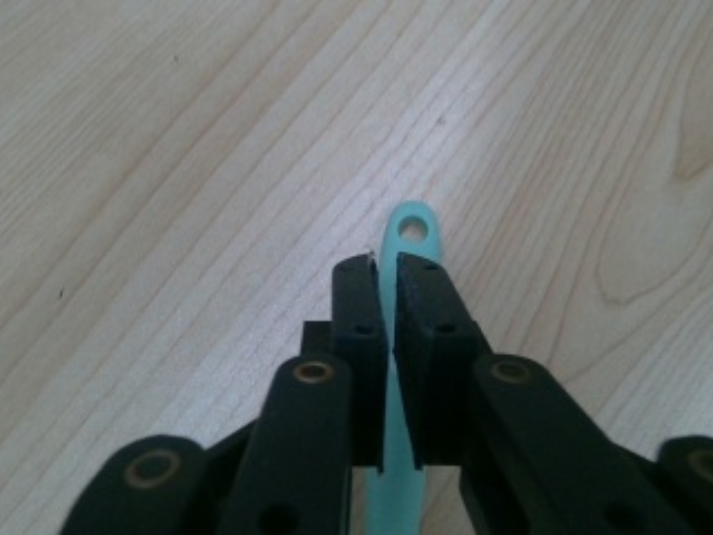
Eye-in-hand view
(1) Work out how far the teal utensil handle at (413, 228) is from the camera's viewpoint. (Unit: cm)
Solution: 13.8 cm.
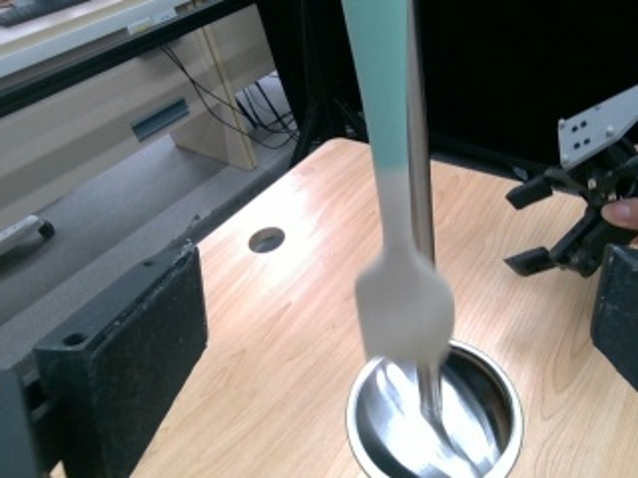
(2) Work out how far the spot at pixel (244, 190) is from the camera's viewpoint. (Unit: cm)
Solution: 174.6 cm.
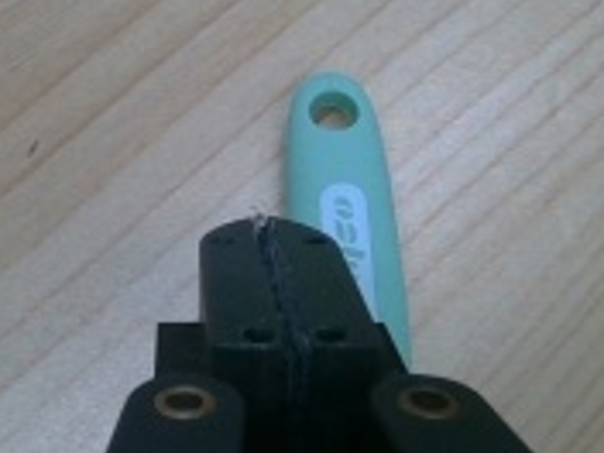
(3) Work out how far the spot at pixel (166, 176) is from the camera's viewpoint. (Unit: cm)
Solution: 12.6 cm.
